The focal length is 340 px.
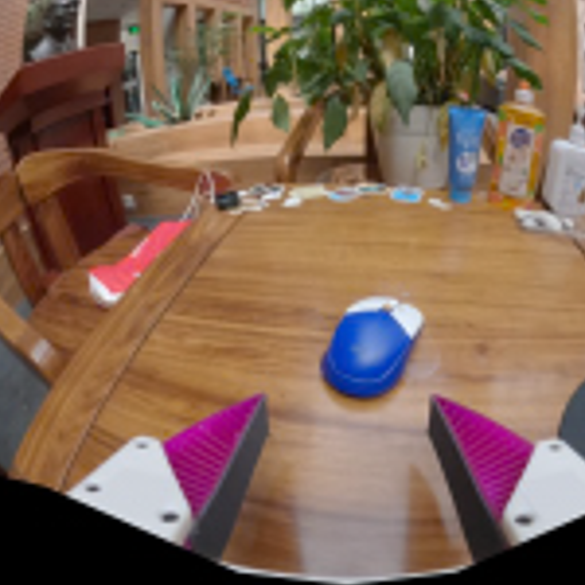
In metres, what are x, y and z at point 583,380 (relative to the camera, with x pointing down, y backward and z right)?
(0.082, -0.207, 0.245)

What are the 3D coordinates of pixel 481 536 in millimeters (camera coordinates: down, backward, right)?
(71, -66, 49)

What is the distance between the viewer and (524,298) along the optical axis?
0.990 ft

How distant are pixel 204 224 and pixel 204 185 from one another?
335 millimetres

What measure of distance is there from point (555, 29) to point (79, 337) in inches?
80.32

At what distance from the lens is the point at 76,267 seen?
34.21 inches

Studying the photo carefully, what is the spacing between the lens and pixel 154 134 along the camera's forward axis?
2115 millimetres

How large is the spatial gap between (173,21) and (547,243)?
6576 mm

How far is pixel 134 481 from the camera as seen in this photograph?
82 mm

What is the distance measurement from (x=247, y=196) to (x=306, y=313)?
332 mm

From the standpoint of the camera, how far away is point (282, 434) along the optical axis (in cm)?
22.9

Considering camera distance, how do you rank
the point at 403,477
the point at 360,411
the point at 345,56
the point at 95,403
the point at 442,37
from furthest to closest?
the point at 345,56 → the point at 442,37 → the point at 95,403 → the point at 360,411 → the point at 403,477

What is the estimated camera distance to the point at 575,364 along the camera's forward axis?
22.2 centimetres

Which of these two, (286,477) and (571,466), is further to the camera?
(286,477)

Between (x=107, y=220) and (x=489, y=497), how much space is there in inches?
73.14

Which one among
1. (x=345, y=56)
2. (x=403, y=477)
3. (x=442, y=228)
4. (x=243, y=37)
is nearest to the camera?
(x=403, y=477)

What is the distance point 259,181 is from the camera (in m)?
1.631

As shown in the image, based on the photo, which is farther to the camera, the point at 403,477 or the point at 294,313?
the point at 294,313

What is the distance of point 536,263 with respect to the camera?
1.139 ft

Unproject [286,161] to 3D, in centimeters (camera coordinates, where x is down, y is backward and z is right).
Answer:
(-34.7, -86.8, -2.4)

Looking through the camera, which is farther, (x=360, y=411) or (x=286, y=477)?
(x=360, y=411)

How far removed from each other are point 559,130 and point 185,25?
5.942 m

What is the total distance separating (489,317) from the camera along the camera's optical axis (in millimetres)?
290
